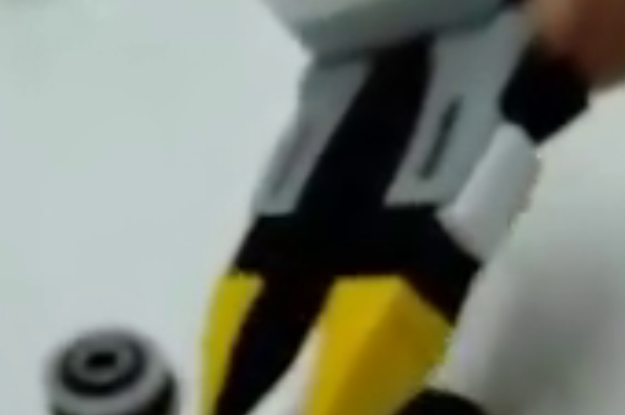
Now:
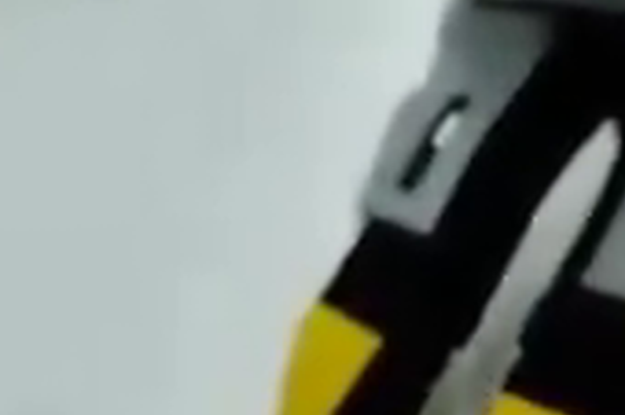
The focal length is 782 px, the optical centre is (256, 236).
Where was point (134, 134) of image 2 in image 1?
[92, 145]
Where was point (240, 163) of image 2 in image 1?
[157, 163]
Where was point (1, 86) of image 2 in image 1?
[9, 115]
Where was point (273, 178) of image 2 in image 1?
[175, 171]
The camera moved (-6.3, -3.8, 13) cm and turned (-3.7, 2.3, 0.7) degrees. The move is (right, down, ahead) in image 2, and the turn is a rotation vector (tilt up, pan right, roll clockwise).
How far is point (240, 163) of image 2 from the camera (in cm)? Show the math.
Same point in image 1: (157, 163)
Lens distortion: small
Corrected for the turn = (157, 163) rotated by (3.7, -2.3, -0.7) degrees = (123, 113)
Disparity in x = 123 - 240 = -117 px
Pixels from centre = 123 - 256 = -133 px
Depth = (focal length * move right - pixels from centre * move ahead) / disparity = (782 * (-6.3) - (-133) * 13) / (-117) = (-4926.6 - (-1729)) / (-117) = -3197.6 / (-117) = 27.3 cm
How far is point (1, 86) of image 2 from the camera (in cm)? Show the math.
Same point in image 1: (9, 115)
Lens distortion: too large to triangulate
Depth by eye ≈ 32.7 cm
